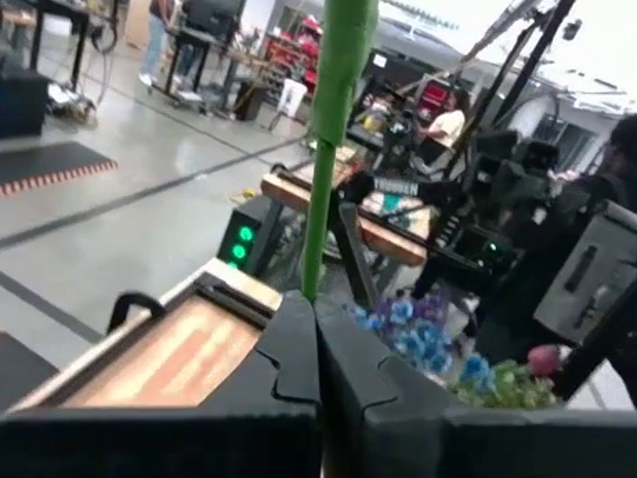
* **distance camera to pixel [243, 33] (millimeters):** 5972
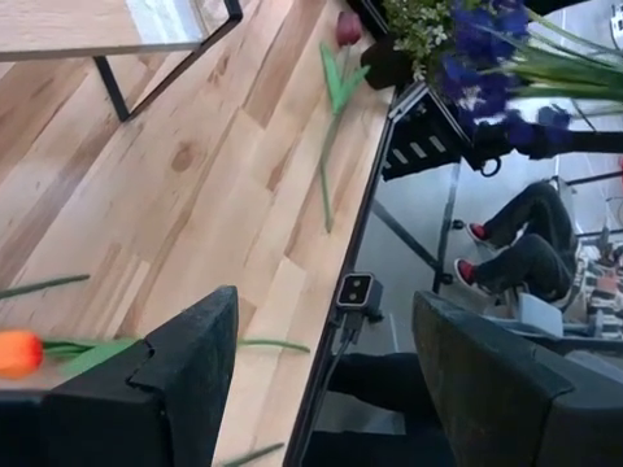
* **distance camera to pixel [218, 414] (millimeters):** 88
